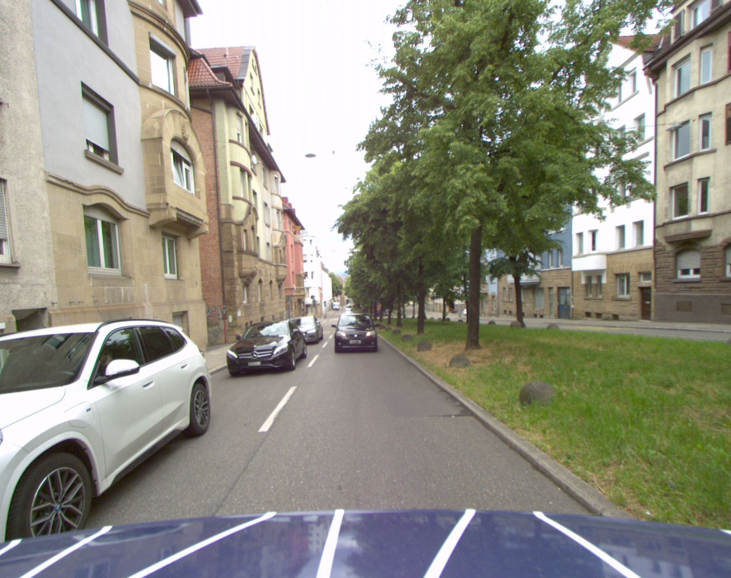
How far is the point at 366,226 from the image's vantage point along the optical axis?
16368 mm

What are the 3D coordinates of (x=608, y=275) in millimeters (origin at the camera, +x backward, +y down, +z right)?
(-28873, -859, 17049)

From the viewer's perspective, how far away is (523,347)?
1208cm

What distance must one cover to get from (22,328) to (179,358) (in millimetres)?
5718

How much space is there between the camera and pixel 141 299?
38.9ft

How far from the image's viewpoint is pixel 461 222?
23.8ft

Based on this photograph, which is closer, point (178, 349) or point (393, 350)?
point (178, 349)

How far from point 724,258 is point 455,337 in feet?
48.5

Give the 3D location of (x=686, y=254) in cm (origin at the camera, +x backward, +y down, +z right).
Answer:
(-2279, -179, 1750)

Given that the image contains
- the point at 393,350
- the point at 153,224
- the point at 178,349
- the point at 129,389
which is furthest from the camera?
the point at 393,350

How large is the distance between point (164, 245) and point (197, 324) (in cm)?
360

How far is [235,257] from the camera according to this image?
22.1m

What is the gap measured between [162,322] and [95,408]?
36.4 feet

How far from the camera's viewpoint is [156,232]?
43.6ft

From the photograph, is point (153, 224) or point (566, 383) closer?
point (566, 383)

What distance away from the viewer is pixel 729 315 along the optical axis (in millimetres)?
19988

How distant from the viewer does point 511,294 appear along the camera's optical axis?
45.9 meters

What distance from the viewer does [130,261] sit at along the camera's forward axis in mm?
11481

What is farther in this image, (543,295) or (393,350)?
(543,295)

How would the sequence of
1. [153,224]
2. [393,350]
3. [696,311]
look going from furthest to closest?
[696,311], [393,350], [153,224]

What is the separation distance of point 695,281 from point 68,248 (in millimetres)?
27661

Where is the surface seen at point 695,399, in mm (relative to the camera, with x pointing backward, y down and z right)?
(-5595, 1547, 4522)

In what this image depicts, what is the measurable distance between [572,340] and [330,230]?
32.8ft
